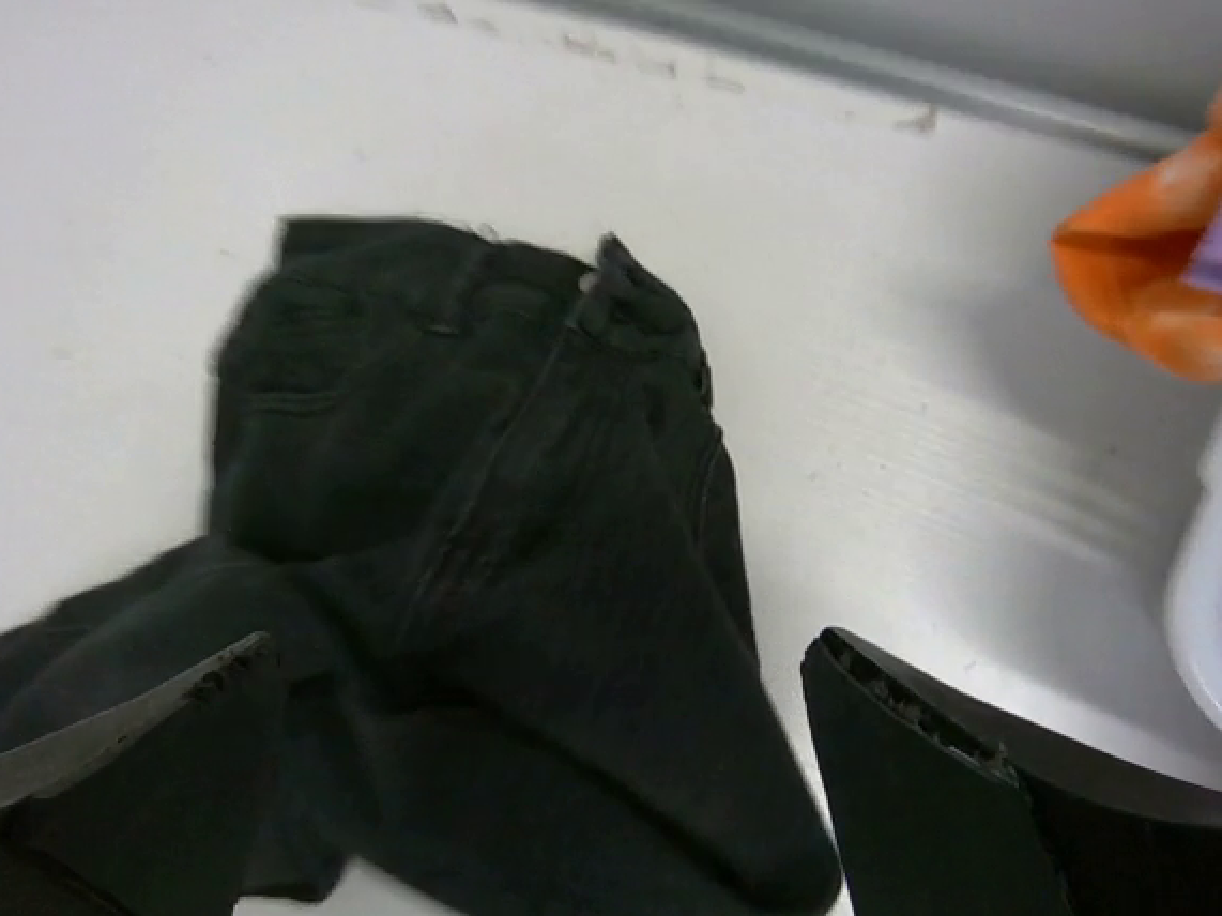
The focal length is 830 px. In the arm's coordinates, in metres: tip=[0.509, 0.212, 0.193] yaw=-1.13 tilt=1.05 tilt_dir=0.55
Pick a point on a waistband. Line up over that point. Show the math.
Waistband: at (493, 268)
Going straight down, the gripper lands at: (616, 663)
Offset right in the image ≈ -0.053 m
Offset up in the image ≈ 0.165 m
Image right, in the arm's axes = (cos(yaw), sin(yaw)) = (cos(-1.13), sin(-1.13)) = (0.427, -0.904)
Image up, in the arm's axes = (-sin(yaw), cos(yaw)) = (0.904, 0.427)
Move = offset right × image right + offset up × image up = -0.053 × (0.427, -0.904) + 0.165 × (0.904, 0.427) = (0.127, 0.118) m
New position = tip + move = (0.509, 0.212) + (0.127, 0.118) = (0.636, 0.330) m
Distance to move = √(0.127² + 0.118²) = 0.173 m
Lined up before moving (within 0.02 m)? 0.173 ≥ 0.02, so no
